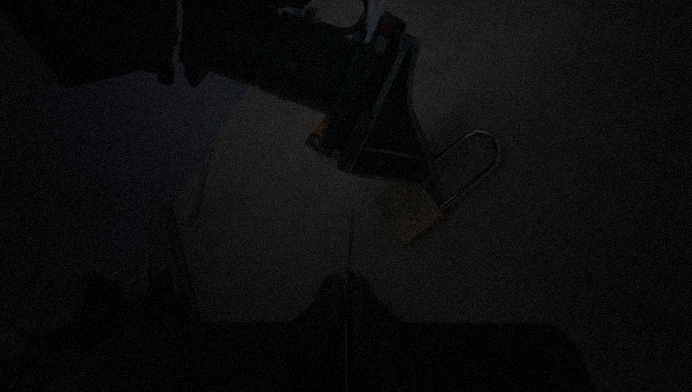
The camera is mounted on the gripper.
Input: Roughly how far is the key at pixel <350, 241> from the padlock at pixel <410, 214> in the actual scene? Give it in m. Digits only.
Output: 0.078
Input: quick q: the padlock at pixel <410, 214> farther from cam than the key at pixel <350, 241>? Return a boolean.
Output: False
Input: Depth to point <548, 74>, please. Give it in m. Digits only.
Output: 0.282
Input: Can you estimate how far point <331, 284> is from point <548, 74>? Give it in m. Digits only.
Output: 0.263
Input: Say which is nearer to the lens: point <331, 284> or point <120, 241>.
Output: point <331, 284>
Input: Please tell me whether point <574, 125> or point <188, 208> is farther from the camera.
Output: point <188, 208>
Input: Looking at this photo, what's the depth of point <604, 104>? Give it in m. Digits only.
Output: 0.247
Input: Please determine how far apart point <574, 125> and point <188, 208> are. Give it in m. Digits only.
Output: 0.595
